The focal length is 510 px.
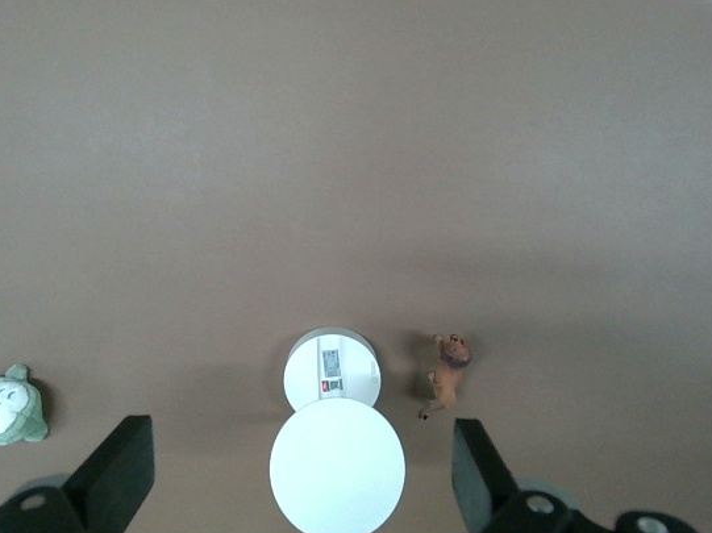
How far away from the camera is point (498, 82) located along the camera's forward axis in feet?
2.00

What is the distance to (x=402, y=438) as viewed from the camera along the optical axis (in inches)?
26.41

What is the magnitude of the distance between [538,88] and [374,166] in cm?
21.8

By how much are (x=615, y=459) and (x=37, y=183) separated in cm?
81.6

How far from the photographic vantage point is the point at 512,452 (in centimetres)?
68.2

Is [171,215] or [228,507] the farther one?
[228,507]

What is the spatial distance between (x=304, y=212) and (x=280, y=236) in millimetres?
41

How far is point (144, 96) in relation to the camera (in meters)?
0.59

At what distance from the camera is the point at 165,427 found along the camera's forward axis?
650 mm

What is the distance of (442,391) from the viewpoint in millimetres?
610

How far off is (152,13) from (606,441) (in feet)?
2.56

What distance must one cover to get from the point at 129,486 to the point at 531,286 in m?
0.59

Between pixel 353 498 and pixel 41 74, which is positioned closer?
pixel 353 498

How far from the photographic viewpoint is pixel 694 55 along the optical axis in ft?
2.04

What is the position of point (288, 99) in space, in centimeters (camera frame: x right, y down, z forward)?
(-8.0, -19.9, 59.9)

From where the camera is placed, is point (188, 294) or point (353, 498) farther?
point (188, 294)

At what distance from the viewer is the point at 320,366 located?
0.62m

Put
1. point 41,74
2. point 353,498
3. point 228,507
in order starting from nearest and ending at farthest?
point 353,498
point 41,74
point 228,507

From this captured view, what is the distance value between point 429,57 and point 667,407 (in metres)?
0.55

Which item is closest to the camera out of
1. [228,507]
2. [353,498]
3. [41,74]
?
[353,498]

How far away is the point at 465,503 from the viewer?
13.6 centimetres

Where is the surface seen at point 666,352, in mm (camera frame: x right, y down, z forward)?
(401, 110, 674)

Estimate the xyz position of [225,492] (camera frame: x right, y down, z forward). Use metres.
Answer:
(-0.172, 0.298, 0.667)
